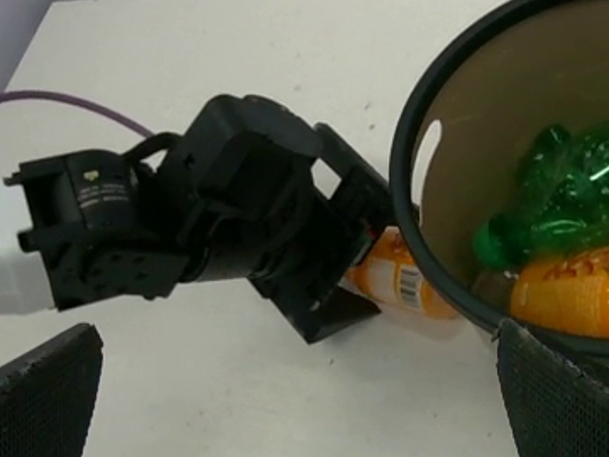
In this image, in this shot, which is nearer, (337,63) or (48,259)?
(48,259)

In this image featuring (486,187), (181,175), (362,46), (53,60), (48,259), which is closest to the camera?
(48,259)

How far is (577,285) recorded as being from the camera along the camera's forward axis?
1.033 ft

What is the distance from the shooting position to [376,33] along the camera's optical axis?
71.0cm

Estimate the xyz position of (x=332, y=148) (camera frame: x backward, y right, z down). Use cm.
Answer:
(-48.4, 2.0, -5.8)

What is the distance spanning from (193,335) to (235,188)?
28.7 centimetres

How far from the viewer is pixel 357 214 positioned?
45.6 centimetres

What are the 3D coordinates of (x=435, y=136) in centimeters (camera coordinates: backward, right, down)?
(-35.9, 7.0, -4.9)

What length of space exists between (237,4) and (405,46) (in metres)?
0.246

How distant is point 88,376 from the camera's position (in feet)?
0.459

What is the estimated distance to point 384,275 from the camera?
50.4 centimetres

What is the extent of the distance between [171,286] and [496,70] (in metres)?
0.220

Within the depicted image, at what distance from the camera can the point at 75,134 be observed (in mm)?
825

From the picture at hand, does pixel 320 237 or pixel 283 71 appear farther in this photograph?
pixel 283 71

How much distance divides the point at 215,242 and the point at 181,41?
508 mm

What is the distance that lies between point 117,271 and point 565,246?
240 millimetres

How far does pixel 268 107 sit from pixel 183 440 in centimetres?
32.9

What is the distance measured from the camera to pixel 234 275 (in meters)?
0.424

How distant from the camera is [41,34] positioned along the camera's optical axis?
95.8 centimetres

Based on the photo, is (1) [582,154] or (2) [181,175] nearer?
(1) [582,154]

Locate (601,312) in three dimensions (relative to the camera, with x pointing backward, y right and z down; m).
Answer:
(-0.299, 0.134, 0.038)

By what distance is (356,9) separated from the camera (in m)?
0.737

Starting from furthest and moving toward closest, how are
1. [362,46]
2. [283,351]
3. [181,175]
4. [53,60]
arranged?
[53,60] > [362,46] > [283,351] > [181,175]
